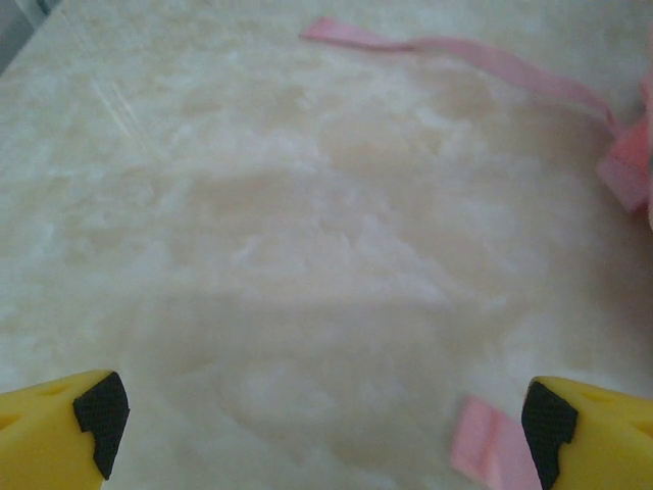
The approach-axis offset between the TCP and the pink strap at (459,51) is 0.24 meters.
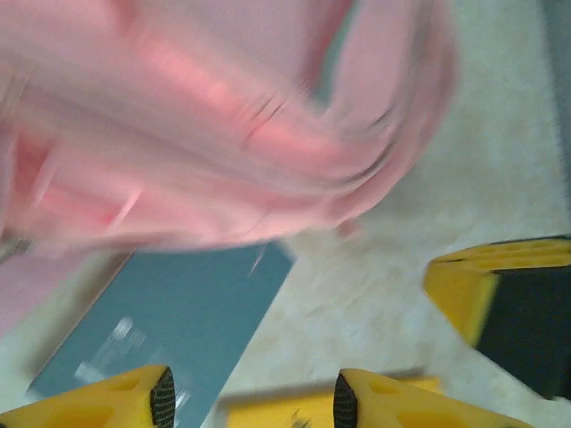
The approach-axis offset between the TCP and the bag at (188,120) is 0.10 meters.
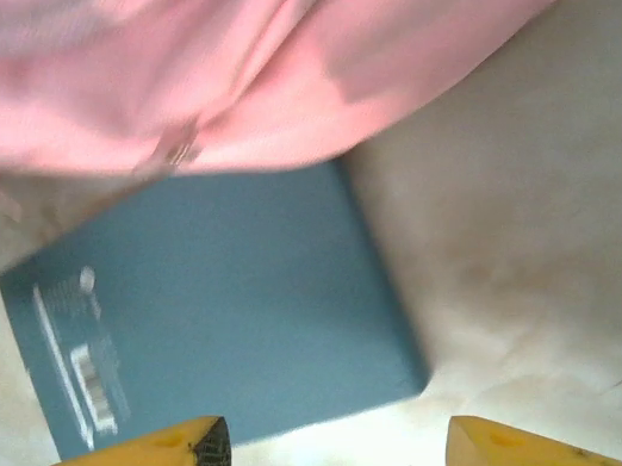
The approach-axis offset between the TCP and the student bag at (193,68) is 0.04 meters.
